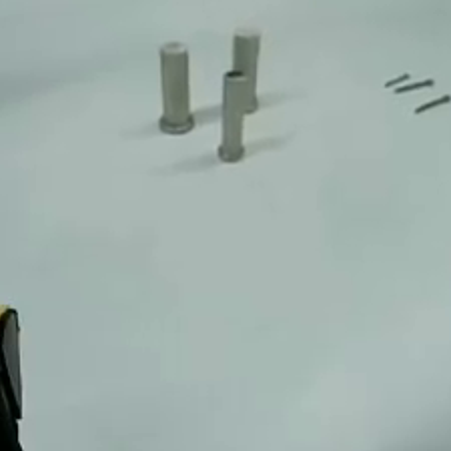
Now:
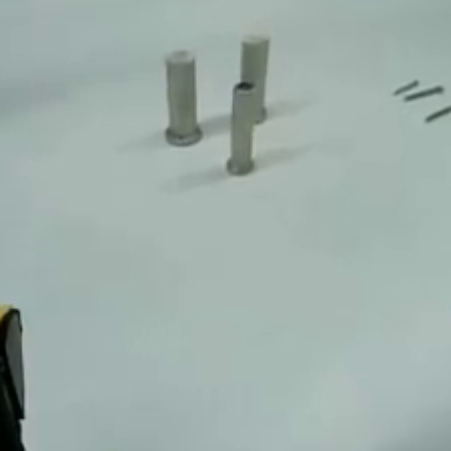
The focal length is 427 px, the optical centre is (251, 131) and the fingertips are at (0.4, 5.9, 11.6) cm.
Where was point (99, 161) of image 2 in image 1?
[94, 149]
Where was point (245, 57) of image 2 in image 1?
[237, 49]
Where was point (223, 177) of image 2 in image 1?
[215, 164]
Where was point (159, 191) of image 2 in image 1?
[153, 180]
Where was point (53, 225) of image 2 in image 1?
[49, 212]
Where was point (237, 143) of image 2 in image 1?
[228, 131]
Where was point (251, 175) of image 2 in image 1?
[242, 162]
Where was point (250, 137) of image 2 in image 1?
[241, 125]
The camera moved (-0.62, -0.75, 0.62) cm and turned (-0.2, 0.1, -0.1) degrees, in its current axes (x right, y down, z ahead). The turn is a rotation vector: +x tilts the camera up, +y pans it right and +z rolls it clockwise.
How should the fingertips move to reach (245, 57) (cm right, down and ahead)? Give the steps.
In image 1: (237, 49)
Lens distortion: too large to triangulate
Estimated depth ≈ 29.7 cm
Right of the camera = (x − centre x) × depth ÷ focal length = (245 − 251) × 29.7 ÷ 427 = -0.4 cm
Down from the camera = (y − centre y) × depth ÷ focal length = (57 − 131) × 29.7 ÷ 427 = -5.1 cm
Offset = (right, down, depth) − fingertips = (-0.4, -5.1, 29.7) − (0.4, 5.9, 11.6) = (-0.8, -11.0, 18.1) cm
Is that point where the fingertips would close? no
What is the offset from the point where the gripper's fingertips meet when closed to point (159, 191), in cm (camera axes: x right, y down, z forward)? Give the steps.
In image 1: (153, 180)
Lens distortion: small
Without the rotation = (153, 180) rotated by (0.2, -0.1, 0.1) degrees = (152, 178)
Parallax in y = 178 − 191 = -13 px
Pixels from centre = 178 − 131 = 47 px
Depth = (focal length × move down − pixels from centre × move ahead) ÷ parallax = (427 × (-0.75) − 47 × 0.62) ÷ (-13) = (-320.25 − 29.14) ÷ (-13) = -349.39 ÷ (-13) = 26.9 cm
Right of the camera ≈ -5.9 cm
Down from the camera ≈ 3.9 cm
Offset = (right, down, depth) − fingertips = (-5.9, 3.9, 26.9) − (0.4, 5.9, 11.6) = (-6.3, -2.0, 15.3) cm
Is that point where the fingertips would close? no
